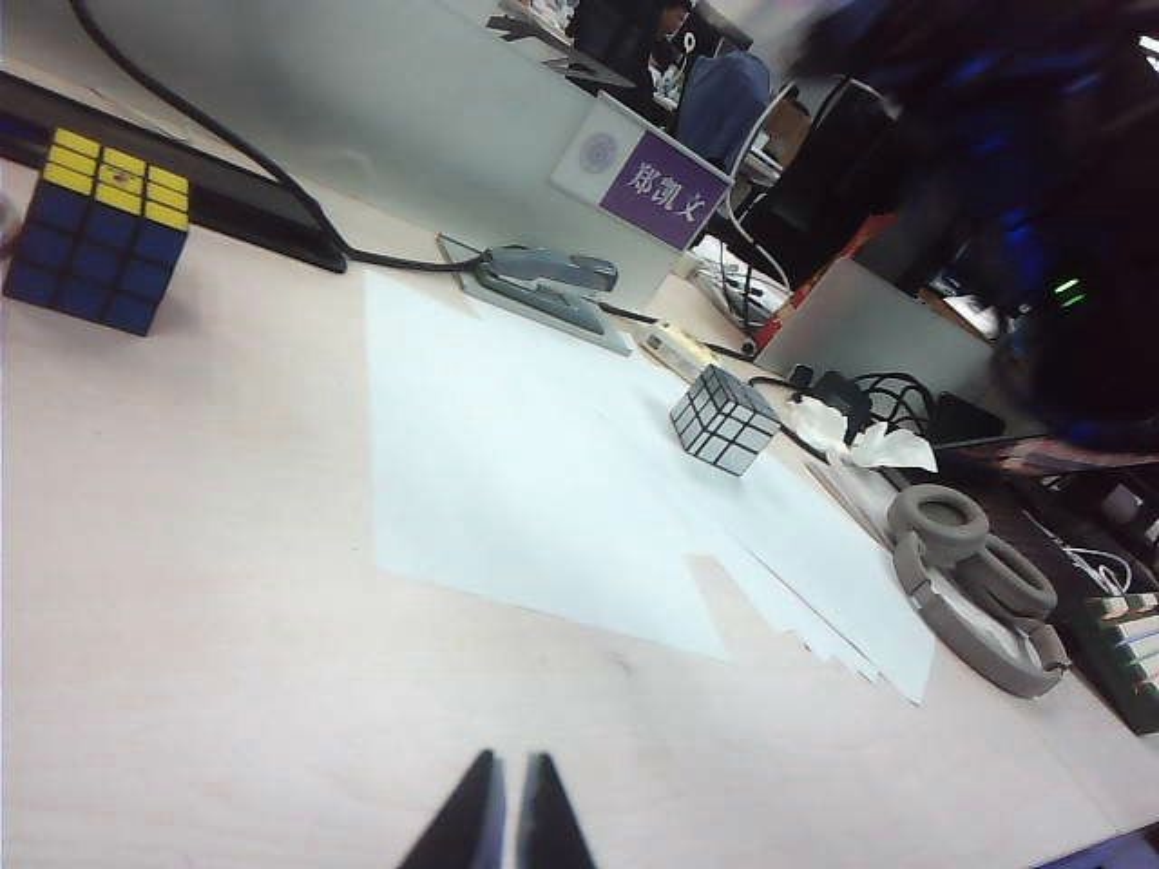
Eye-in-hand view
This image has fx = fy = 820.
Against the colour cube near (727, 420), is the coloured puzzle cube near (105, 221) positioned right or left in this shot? left
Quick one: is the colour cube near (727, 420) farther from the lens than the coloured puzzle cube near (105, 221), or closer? farther
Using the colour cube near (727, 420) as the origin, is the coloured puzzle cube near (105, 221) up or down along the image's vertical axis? up
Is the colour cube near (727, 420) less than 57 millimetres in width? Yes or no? No.
